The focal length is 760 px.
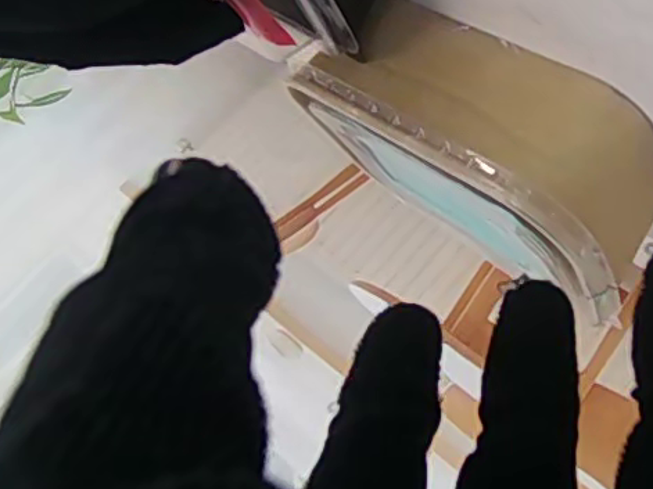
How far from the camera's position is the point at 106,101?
2.462ft

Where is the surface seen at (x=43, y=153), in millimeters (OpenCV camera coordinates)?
(-250, -83, 750)

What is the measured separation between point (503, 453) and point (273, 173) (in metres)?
0.548

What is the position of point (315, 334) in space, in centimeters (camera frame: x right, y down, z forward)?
(-0.5, 6.8, 58.1)

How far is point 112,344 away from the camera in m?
0.076

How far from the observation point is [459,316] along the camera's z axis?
0.544 m

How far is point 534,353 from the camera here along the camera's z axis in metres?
0.130

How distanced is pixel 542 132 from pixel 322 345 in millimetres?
350

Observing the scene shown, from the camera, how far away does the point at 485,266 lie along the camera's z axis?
550 millimetres

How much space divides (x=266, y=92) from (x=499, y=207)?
0.464m

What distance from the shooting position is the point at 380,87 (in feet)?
0.963

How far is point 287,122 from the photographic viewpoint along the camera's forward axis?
0.673m

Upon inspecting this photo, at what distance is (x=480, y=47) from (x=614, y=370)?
0.954 feet

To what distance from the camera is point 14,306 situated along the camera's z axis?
27.03 inches

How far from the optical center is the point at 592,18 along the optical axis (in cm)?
22.0

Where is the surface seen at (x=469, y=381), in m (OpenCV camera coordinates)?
(0.101, 0.095, 0.516)

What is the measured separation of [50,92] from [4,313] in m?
0.221
